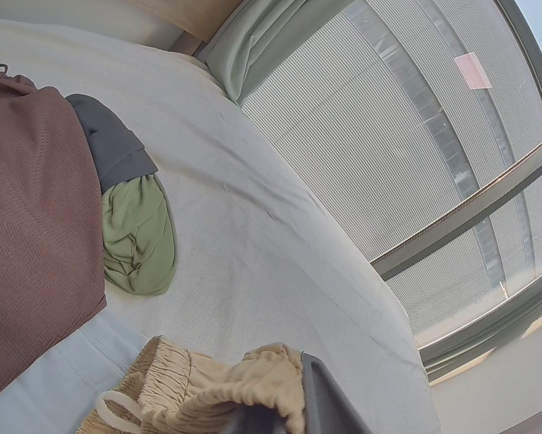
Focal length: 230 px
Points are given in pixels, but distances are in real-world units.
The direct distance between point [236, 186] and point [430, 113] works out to 117 centimetres.
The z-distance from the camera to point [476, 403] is 97 centimetres.
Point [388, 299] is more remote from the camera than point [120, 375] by 98 centimetres.
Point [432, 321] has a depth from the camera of 147 centimetres.
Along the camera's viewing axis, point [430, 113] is 103 centimetres out.
